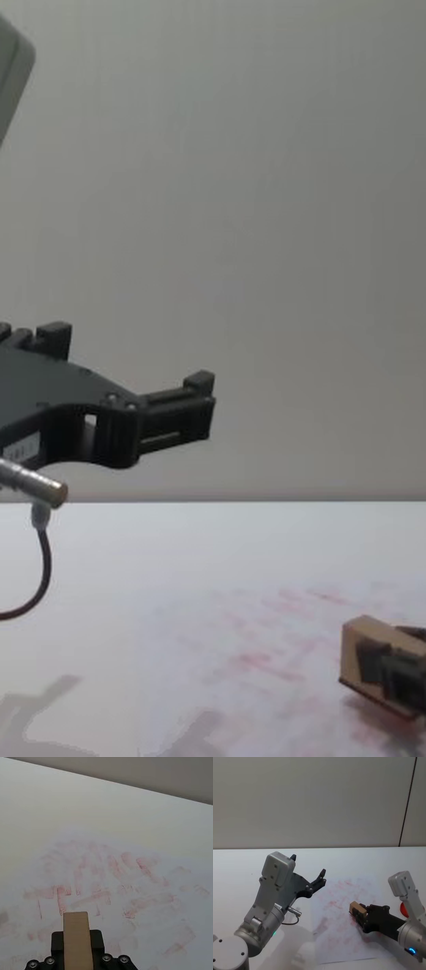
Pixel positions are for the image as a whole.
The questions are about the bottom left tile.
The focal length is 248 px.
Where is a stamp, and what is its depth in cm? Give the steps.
Position in the image: (77, 947)
Opposite edges: (63, 951), (92, 950)
Size in the image = √((92 − 63)² + (951 − 950)²) = 29 px
Real size ≈ 1.8 cm
Depth = focal length × real size ÷ size in the image = 248 × 1.8 ÷ 29 = 15.4 cm
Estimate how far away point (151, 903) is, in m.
0.236
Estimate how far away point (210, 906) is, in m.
0.231
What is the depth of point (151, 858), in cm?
28.4
